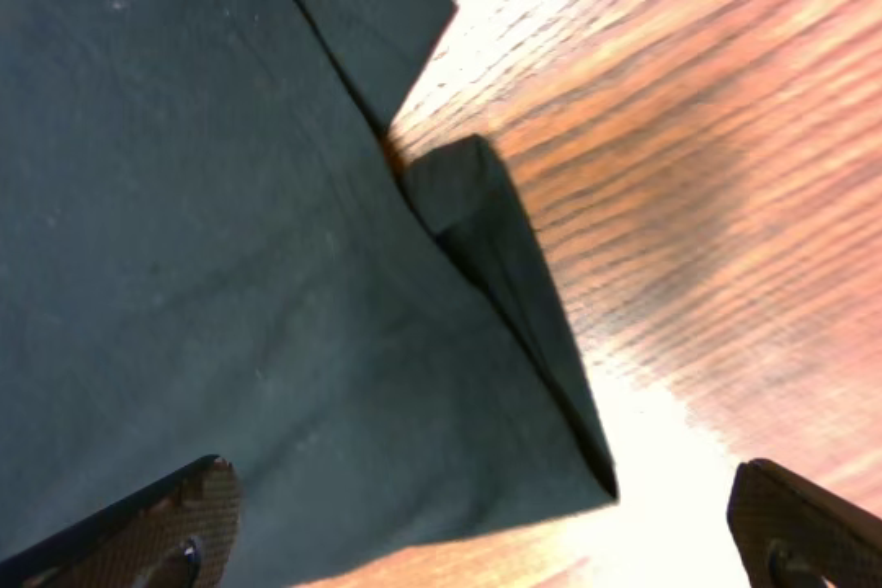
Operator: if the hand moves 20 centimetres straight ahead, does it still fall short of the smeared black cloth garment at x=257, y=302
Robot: No.
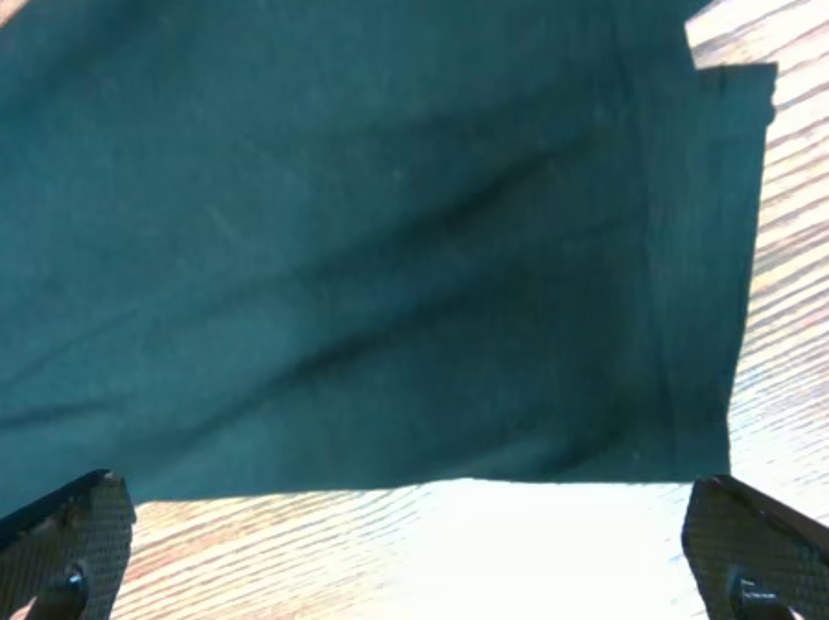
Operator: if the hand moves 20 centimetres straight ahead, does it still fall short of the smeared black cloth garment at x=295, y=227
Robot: No.
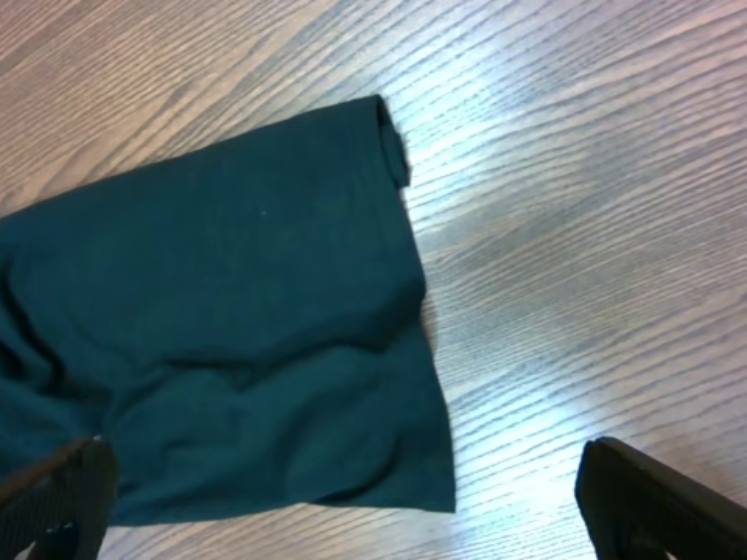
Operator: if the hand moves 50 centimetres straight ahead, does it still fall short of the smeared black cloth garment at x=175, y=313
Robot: No.
